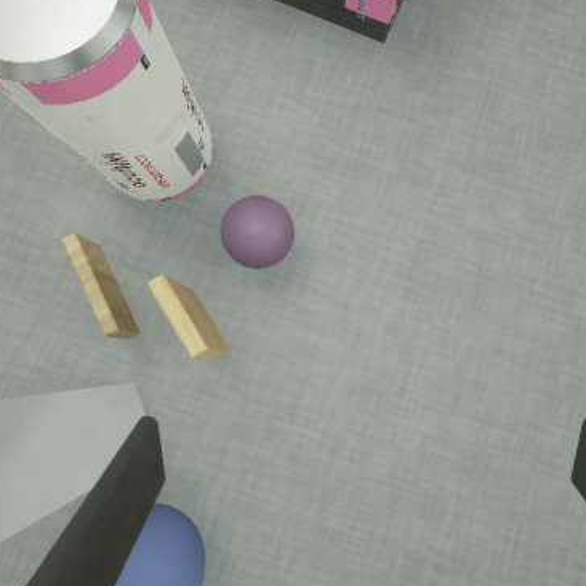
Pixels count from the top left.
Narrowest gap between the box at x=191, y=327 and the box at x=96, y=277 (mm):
28
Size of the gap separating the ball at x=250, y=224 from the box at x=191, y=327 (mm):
28
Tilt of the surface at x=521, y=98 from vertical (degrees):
90
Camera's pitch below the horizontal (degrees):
81
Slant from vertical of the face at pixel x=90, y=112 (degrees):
0
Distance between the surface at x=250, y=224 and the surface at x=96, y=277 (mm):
84
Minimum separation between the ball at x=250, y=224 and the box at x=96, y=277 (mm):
64
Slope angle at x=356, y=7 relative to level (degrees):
90
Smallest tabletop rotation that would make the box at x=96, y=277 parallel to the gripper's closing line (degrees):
62
